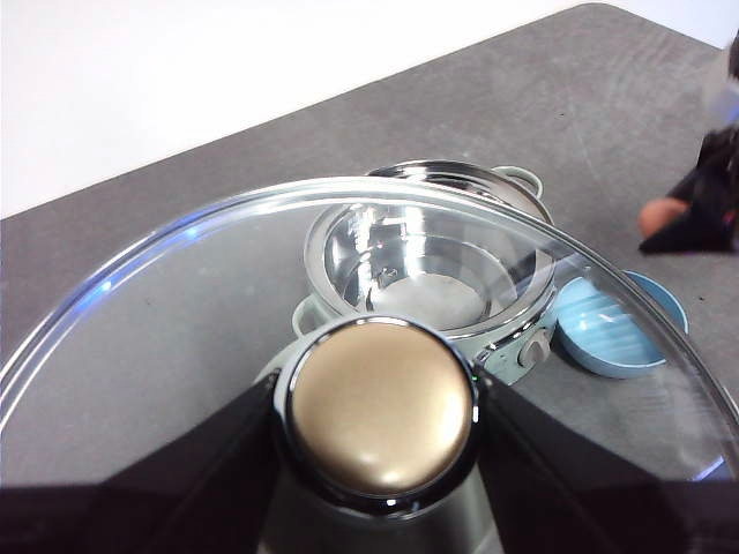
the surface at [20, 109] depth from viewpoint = 0.688 m
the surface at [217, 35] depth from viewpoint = 0.759 m
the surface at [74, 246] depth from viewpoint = 0.723 m
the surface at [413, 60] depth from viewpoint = 0.976 m
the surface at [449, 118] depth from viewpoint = 0.853 m
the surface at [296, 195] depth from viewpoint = 0.207 m
